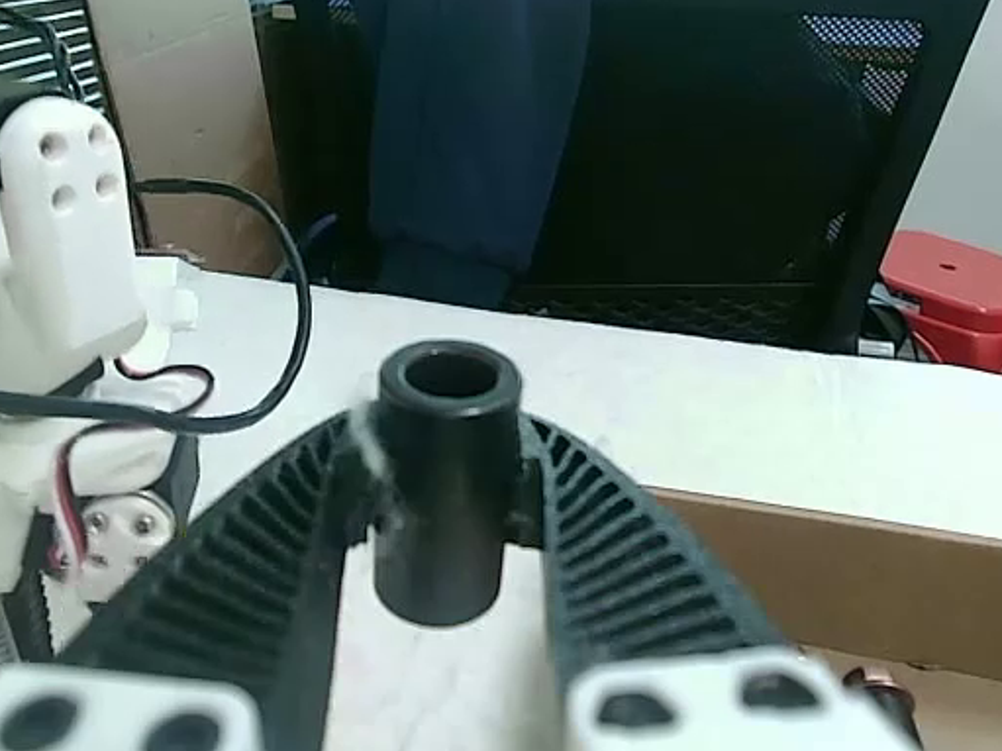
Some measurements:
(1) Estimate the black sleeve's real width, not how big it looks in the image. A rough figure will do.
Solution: 2 cm
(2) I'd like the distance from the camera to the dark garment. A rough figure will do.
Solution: 61 cm
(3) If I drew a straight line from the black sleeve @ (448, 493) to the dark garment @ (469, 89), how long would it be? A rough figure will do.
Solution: 52 cm
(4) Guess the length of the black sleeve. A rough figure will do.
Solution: 4 cm
